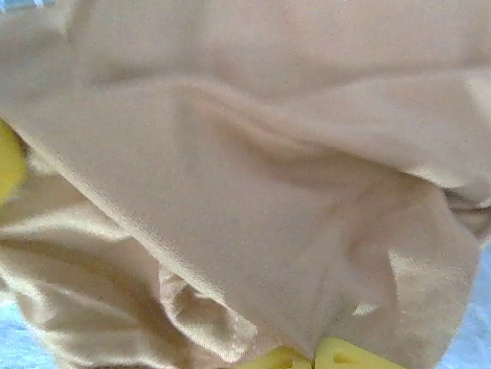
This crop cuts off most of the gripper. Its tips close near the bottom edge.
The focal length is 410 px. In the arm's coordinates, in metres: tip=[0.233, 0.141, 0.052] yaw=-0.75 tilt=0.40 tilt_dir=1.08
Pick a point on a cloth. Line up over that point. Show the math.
Cloth: at (284, 146)
Where the gripper would land: (326, 305)
Offset right in the picture ≈ -0.010 m
Offset up in the picture ≈ 0.052 m
Picture right, in the arm's axes = (cos(yaw), sin(yaw)) = (cos(-0.75), sin(-0.75)) = (0.732, -0.682)
Picture up, in the arm's axes = (-sin(yaw), cos(yaw)) = (0.682, 0.732)
Move = offset right × picture right + offset up × picture up = -0.010 × (0.732, -0.682) + 0.052 × (0.682, 0.732) = (0.028, 0.045) m
New position = tip + move = (0.233, 0.141) + (0.028, 0.045) = (0.261, 0.186) m
Length of the move = √(0.028² + 0.045²) = 0.053 m
Lined up already (within 0.02 m)? 0.053 ≥ 0.02, so no
